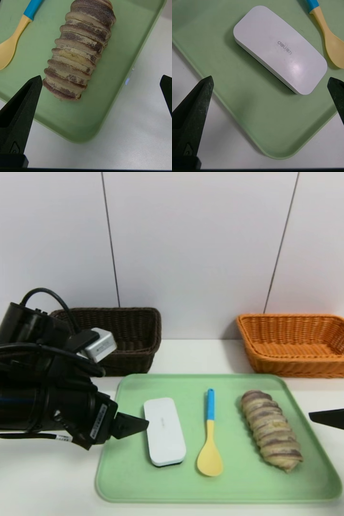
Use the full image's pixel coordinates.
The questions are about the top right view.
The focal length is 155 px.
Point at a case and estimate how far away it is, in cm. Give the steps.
Position in the image: (280, 47)
Opposite edges: (243, 17), (319, 82)
Span in the image = sqrt((319 - 243)**2 + (82 - 17)**2) = 100 px
Physical span ~ 12.9 cm
Depth = focal length * physical span / span in the image = 155 * 12.9 / 100 = 20.0 cm
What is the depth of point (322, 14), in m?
0.229
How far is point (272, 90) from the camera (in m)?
0.216
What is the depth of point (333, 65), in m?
0.235
